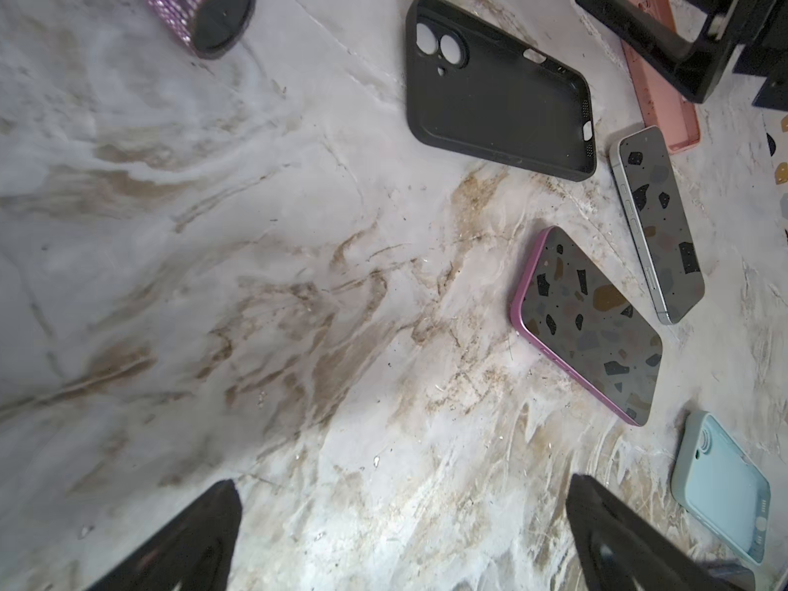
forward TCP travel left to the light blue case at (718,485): 130 millimetres
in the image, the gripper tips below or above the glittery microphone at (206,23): below
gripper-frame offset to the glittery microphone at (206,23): left by 71 millimetres, up by 121 millimetres, forward by 92 millimetres
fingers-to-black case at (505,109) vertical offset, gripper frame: up by 100 millimetres
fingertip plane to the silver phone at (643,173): 220 millimetres
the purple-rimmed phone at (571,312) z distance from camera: 214 millimetres
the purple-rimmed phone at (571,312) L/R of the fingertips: right
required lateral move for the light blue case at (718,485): right
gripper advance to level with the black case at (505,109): 183 millimetres
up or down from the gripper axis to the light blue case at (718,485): down
